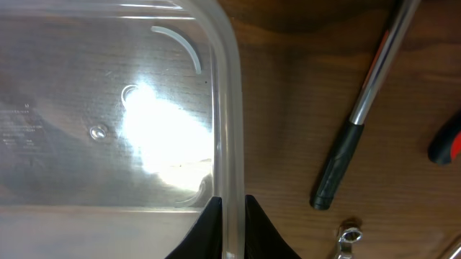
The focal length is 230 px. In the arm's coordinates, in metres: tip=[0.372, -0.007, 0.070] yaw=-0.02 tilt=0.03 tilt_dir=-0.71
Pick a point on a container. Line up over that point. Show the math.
Container: at (122, 132)
Going straight down, the gripper lands at: (226, 128)
Offset right in the image ~ -0.075 m
Offset up in the image ~ -0.003 m
Image right, in the arm's axes = (cos(yaw), sin(yaw)) = (cos(-0.02), sin(-0.02)) = (1.000, -0.020)
Image up, in the arm's axes = (-sin(yaw), cos(yaw)) = (0.020, 1.000)
Move = offset right * image right + offset up * image up = -0.075 * (1.000, -0.020) + (-0.003) * (0.020, 1.000) = (-0.075, -0.002) m
New position = tip + move = (0.372, -0.007) + (-0.075, -0.002) = (0.297, -0.009) m
Length of the move = sqrt((-0.075)**2 + (-0.002)**2) = 0.075 m
Lined up already (within 0.02 m)? 0.075 >= 0.02, so no
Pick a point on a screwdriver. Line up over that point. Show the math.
Screwdriver: at (344, 144)
Going straight down, the gripper lands at: (226, 128)
Offset right in the image ~ 0.084 m
Offset up in the image ~ -0.009 m
Image right, in the arm's axes = (cos(yaw), sin(yaw)) = (cos(-0.02), sin(-0.02)) = (1.000, -0.020)
Image up, in the arm's axes = (-sin(yaw), cos(yaw)) = (0.020, 1.000)
Move = offset right * image right + offset up * image up = 0.084 * (1.000, -0.020) + (-0.009) * (0.020, 1.000) = (0.084, -0.011) m
New position = tip + move = (0.372, -0.007) + (0.084, -0.011) = (0.456, -0.018) m
Length of the move = sqrt(0.084**2 + (-0.011)**2) = 0.085 m
Lined up already (within 0.02 m)? 0.085 >= 0.02, so no
